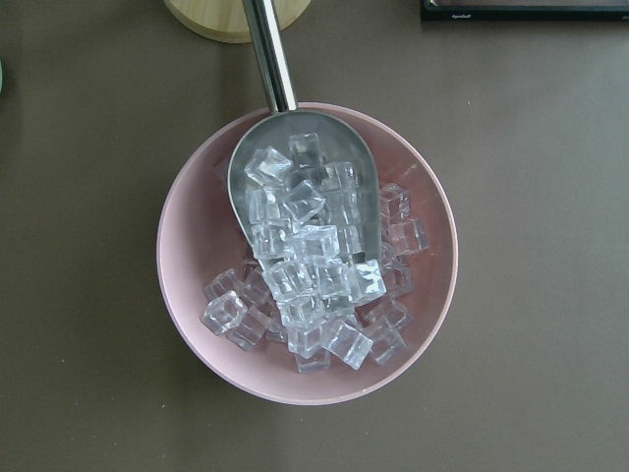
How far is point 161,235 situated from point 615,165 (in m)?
0.383

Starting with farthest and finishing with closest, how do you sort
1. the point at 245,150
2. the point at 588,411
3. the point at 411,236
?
the point at 588,411
the point at 411,236
the point at 245,150

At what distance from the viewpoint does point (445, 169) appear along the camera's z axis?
1.314 feet

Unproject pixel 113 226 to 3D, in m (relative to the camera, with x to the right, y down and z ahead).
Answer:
(-0.180, -0.007, 0.404)

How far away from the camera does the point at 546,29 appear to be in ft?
1.320

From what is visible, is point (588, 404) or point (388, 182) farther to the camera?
point (588, 404)

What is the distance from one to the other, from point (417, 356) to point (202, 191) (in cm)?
19.2

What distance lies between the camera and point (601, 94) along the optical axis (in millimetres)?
399

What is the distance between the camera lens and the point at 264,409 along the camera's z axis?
0.398 m

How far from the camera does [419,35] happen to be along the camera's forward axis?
404 millimetres

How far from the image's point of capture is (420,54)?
404 mm

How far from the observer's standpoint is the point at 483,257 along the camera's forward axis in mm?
397

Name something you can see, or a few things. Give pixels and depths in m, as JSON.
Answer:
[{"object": "scoop", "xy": [281, 87], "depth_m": 0.284}]

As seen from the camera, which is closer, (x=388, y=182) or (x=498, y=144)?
(x=388, y=182)

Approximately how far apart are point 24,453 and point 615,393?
0.521m

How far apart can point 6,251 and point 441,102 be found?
1.345ft

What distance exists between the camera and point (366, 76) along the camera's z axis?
1.326 feet

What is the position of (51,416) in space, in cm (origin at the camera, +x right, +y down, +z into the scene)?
(-23.4, 16.1, 40.1)
